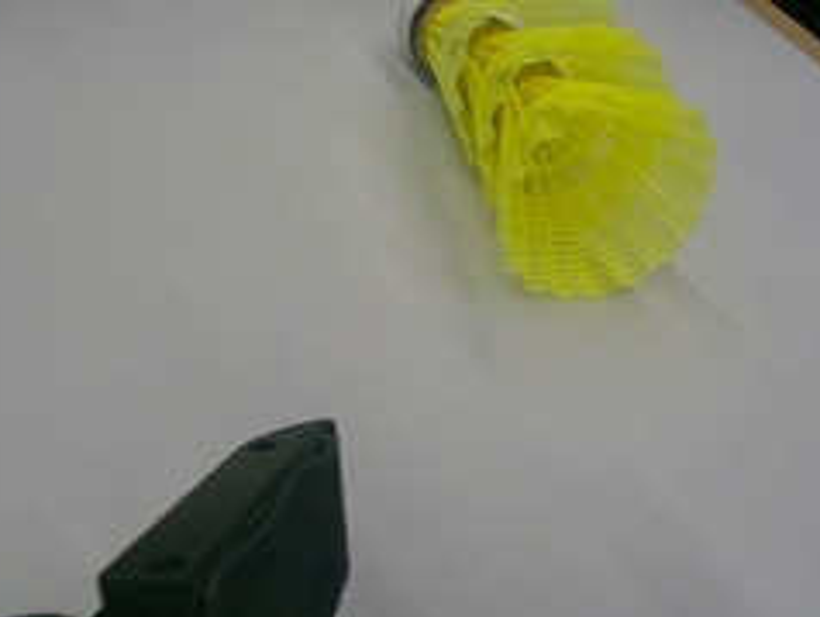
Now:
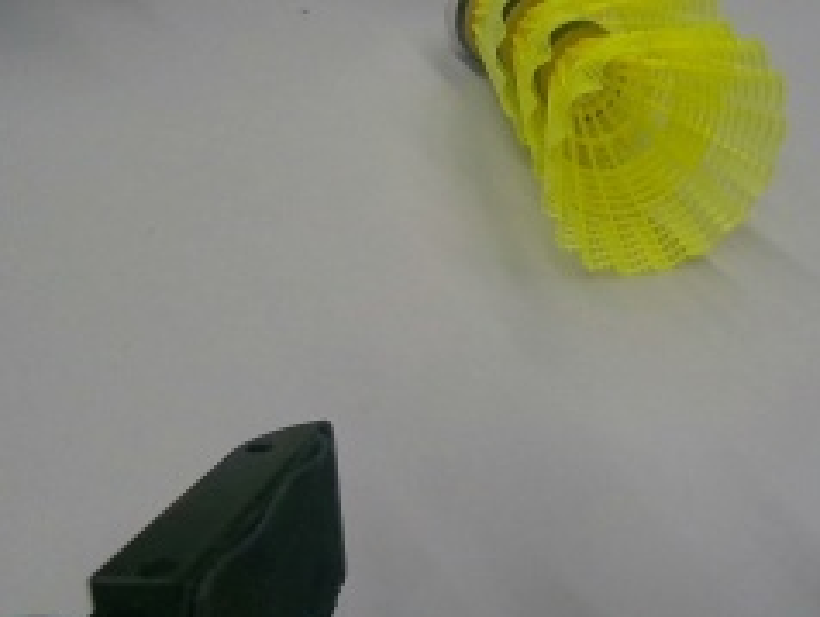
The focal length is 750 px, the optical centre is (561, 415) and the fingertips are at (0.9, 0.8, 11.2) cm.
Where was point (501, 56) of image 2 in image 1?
[459, 82]
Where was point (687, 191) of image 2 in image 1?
[619, 226]
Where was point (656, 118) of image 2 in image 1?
[596, 156]
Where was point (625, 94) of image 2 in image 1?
[570, 131]
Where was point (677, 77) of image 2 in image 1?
[620, 124]
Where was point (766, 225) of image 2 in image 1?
[684, 265]
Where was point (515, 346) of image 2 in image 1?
[462, 357]
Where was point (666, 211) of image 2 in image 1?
[599, 242]
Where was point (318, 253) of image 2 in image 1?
[273, 249]
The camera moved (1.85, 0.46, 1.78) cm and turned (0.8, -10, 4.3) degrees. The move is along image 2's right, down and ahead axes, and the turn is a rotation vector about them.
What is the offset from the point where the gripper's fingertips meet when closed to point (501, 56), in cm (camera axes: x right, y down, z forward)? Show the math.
Match in image 1: (459, 82)
Lens distortion: small
With the camera's turn undone = (459, 82) rotated by (-0.8, 10, -4.3) degrees = (567, 102)
Parallax in x = 567 - 501 = 66 px
Pixels from centre = 567 - 561 = 6 px
Depth = (focal length × move right - pixels from centre × move ahead) / parallax = (750 × 1.85 - 6 × 1.78) / 66 = (1387.5 - 10.68) / 66 = 1376.82 / 66 = 20.9 cm
Right of the camera = (x - centre x) × depth / focal length = (501 - 561) × 20.9 / 750 = -1.7 cm
Down from the camera = (y - centre y) × depth / focal length = (56 - 415) × 20.9 / 750 = -10.0 cm
From the fingertips = (right, down, depth) - fingertips = (-1.7, -10.0, 20.9) - (0.9, 0.8, 11.2) = (-2.6, -10.8, 9.7) cm
Between the fingers? no
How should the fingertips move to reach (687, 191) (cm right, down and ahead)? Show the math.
Match in image 1: (619, 226)
Lens distortion: small
With the camera's turn undone = (619, 226) rotated by (-0.8, 10, -4.3) degrees = (739, 223)
Parallax in x = 739 - 687 = 52 px
Pixels from centre = 739 - 561 = 178 px
Depth = (focal length × move right - pixels from centre × move ahead) / parallax = (750 × 1.85 - 178 × 1.78) / 52 = (1387.5 - 316.84) / 52 = 1070.66 / 52 = 20.6 cm
Right of the camera = (x - centre x) × depth / focal length = (687 - 561) × 20.6 / 750 = 3.5 cm
Down from the camera = (y - centre y) × depth / focal length = (191 - 415) × 20.6 / 750 = -6.2 cm
From the fingertips = (right, down, depth) - fingertips = (3.5, -6.2, 20.6) - (0.9, 0.8, 11.2) = (2.6, -7.0, 9.4) cm
Between the fingers? no
